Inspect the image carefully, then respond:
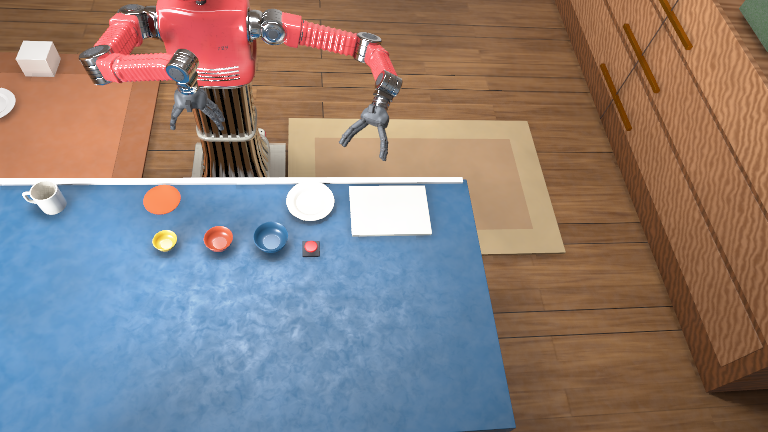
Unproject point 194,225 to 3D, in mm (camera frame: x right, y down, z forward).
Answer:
(-683, 34, 1952)

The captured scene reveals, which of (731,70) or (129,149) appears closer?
(731,70)

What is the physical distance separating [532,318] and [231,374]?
1.623 metres

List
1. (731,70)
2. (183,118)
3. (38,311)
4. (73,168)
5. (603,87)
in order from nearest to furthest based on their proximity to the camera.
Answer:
(38,311) → (731,70) → (73,168) → (183,118) → (603,87)

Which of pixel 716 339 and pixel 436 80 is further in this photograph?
pixel 436 80

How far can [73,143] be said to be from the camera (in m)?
2.976

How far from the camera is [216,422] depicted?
1611mm

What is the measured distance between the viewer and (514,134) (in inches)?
132.94

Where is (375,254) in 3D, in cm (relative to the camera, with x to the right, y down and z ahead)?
(-3.1, 14.0, 197.0)

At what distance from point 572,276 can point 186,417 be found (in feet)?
6.810

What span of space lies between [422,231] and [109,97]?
87.65 inches

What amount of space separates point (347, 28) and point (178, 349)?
2.712 m

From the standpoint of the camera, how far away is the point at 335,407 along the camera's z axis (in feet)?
5.483

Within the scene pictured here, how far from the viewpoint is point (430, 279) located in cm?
194.1

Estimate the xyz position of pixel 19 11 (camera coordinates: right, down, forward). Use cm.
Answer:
(-235.8, -132.3, 350.4)

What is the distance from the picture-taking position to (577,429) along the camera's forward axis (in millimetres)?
2478

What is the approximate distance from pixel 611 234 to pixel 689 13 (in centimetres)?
120.2

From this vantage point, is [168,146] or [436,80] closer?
[168,146]

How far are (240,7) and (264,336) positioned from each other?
1144 mm

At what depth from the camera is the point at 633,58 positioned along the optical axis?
319.3 centimetres

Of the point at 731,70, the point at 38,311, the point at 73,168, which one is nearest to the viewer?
the point at 38,311

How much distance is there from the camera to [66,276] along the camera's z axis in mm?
1799

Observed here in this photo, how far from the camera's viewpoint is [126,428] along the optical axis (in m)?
1.576
